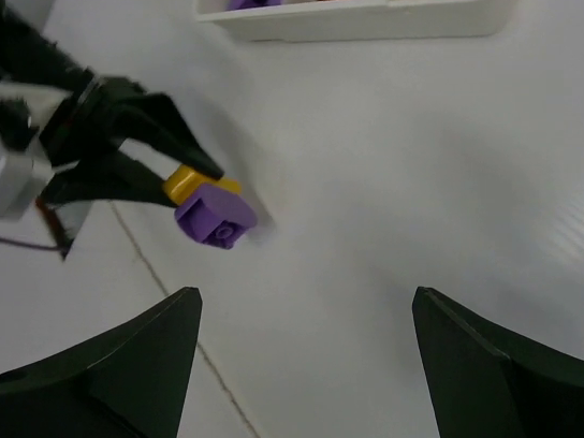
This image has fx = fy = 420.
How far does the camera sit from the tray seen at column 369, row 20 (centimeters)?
31.0 cm.
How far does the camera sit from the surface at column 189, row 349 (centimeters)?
13.6 cm.
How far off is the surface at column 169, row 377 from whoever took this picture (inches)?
4.6 in.
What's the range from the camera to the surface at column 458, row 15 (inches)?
10.6 in.
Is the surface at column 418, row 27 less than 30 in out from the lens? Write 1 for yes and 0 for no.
1
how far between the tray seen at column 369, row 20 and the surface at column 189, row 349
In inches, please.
10.6 in.
